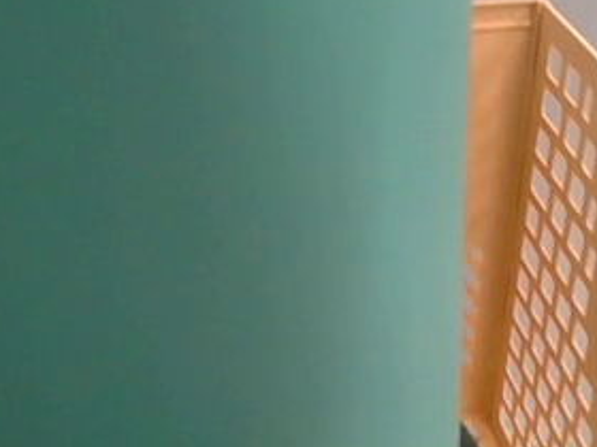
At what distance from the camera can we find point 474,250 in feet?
1.566

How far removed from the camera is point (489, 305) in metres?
0.495

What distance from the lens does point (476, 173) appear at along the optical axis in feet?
1.480

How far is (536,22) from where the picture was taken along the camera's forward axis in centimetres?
40.6

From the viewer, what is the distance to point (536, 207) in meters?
0.435
